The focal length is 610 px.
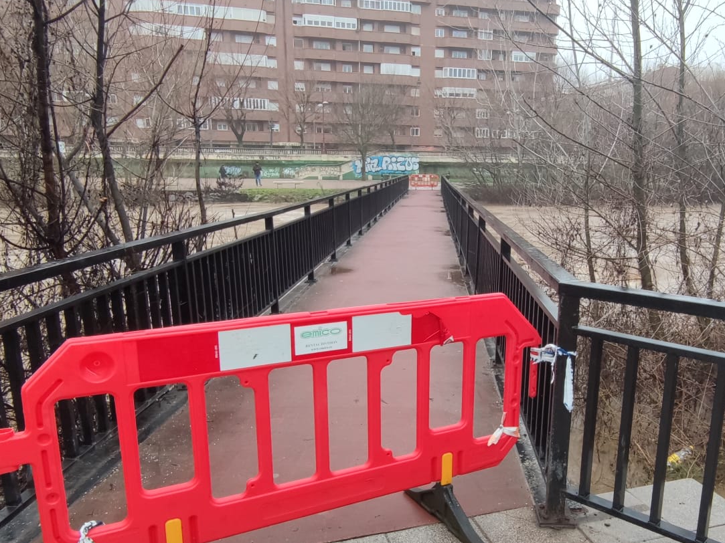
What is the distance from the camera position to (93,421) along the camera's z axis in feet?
11.7

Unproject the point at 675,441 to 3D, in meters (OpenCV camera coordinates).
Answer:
(2.79, 1.51, 5.12)

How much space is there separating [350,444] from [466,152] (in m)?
33.6

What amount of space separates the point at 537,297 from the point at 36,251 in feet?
12.9

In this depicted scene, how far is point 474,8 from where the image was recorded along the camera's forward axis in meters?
7.14

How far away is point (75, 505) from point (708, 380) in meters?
5.23

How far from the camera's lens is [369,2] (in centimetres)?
7683

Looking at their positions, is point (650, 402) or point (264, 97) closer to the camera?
point (650, 402)

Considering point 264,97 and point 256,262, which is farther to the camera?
point 264,97

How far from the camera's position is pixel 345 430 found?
3.84 m

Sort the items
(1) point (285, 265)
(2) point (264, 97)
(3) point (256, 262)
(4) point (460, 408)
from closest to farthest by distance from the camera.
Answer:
(4) point (460, 408), (3) point (256, 262), (1) point (285, 265), (2) point (264, 97)

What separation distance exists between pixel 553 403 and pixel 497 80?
21.3 ft

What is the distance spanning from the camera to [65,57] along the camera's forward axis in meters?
5.97

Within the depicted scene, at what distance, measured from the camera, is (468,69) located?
2783 inches

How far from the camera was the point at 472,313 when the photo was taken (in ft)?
8.54

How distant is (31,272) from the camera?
292cm

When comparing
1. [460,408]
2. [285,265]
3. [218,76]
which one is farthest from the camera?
[218,76]

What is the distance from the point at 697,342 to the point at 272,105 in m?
69.7

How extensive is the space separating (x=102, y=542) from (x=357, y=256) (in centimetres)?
972

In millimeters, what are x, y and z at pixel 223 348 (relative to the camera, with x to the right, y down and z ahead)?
(-479, 273, 2181)

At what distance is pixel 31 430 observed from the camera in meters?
1.97

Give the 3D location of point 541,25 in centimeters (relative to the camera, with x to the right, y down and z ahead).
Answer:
(180, -244, 610)

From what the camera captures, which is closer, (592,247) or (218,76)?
(592,247)
